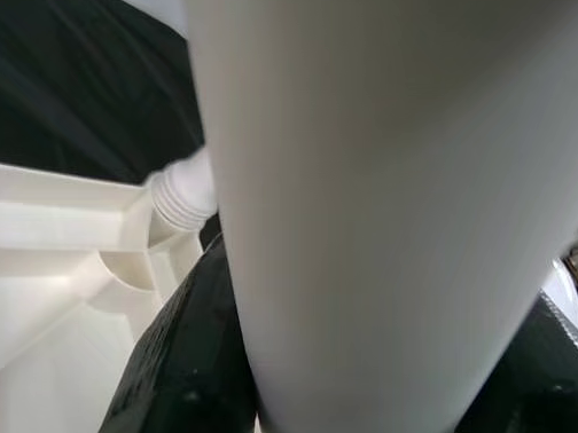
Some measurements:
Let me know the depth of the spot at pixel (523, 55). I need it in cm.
Estimated at 4.3 centimeters.
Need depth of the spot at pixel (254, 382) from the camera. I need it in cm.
Close to 6.5 centimeters.
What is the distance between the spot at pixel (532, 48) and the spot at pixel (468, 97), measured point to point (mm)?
About 7 millimeters apart.
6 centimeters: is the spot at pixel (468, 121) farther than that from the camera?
No
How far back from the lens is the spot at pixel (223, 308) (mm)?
About 67 millimeters.
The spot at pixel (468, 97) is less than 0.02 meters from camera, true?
No
